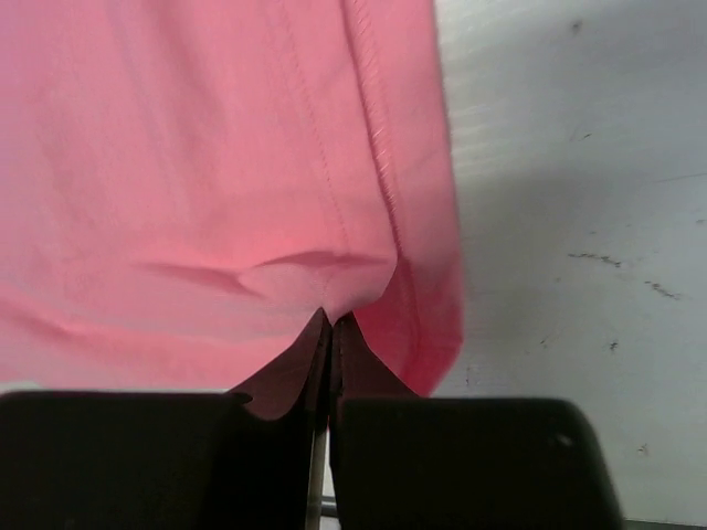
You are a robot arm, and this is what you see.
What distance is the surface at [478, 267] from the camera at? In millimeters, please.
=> Estimated at 145mm.
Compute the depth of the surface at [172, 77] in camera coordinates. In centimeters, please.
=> Maybe 13.6cm.
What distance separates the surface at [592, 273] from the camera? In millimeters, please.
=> Around 136mm.
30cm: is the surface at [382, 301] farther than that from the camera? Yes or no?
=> no
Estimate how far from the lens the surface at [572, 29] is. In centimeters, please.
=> Depth: 10.4cm.
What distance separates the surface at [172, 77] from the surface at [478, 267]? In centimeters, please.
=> Looks like 11.6cm.
